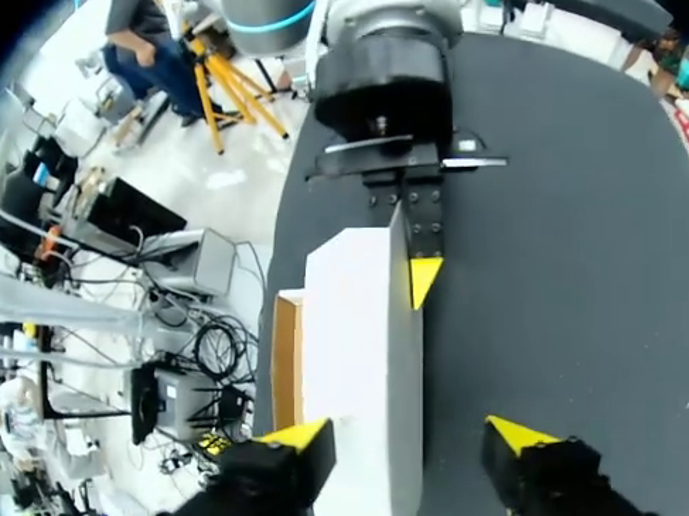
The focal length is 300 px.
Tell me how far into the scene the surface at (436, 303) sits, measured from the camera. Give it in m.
It's about 0.297 meters away.
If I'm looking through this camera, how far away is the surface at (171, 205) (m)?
Roughly 1.691 meters from the viewpoint.
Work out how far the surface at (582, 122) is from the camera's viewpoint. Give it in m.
It's 0.321 meters away.
